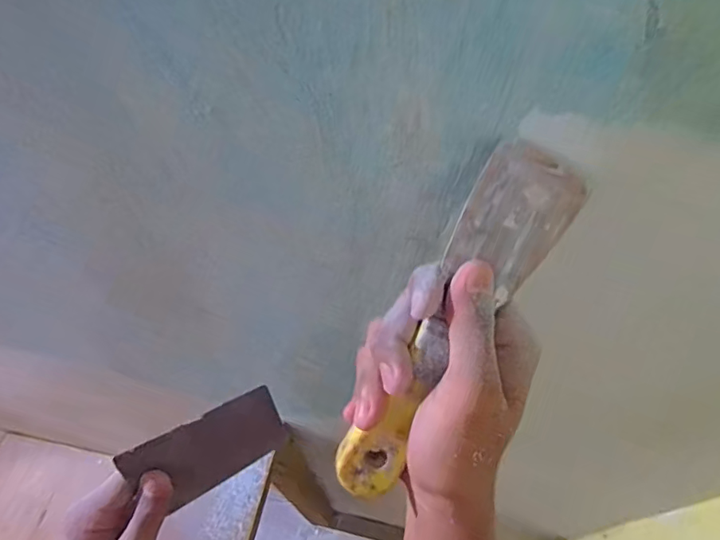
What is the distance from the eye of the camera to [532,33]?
184mm

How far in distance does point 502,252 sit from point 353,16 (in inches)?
4.75

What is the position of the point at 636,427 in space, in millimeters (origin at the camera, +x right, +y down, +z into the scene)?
(288, 164, 535)

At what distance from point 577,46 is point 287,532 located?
159.8 cm

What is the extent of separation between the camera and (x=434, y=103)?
8.59 inches

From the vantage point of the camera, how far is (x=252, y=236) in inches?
13.87

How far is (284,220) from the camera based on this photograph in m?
0.32

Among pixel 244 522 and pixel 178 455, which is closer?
pixel 178 455

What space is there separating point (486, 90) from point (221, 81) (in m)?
0.12

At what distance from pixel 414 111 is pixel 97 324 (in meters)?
1.38

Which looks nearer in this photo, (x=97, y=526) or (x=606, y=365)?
(x=97, y=526)

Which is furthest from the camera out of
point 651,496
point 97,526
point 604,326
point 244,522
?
point 244,522

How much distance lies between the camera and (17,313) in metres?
1.22

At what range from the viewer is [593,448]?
0.56 meters

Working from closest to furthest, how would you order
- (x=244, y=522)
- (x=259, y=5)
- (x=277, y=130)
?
(x=259, y=5) → (x=277, y=130) → (x=244, y=522)

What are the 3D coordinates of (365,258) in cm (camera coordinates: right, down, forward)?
(0.4, -0.8, 33.3)

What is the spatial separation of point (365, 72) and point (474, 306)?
0.11 meters

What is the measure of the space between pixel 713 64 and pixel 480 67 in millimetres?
79

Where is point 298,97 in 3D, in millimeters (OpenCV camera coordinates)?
(-28, -79, 234)

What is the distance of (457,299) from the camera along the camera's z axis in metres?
0.23

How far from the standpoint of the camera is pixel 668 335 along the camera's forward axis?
1.724ft

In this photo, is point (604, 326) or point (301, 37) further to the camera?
point (604, 326)

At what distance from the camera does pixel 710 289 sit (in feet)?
1.64
